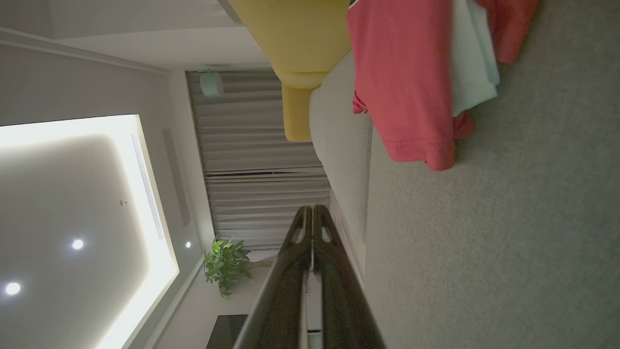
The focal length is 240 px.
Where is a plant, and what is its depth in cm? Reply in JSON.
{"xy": [224, 264], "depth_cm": 334.0}
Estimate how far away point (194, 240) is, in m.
3.991
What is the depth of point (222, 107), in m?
3.490
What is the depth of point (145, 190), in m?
2.902
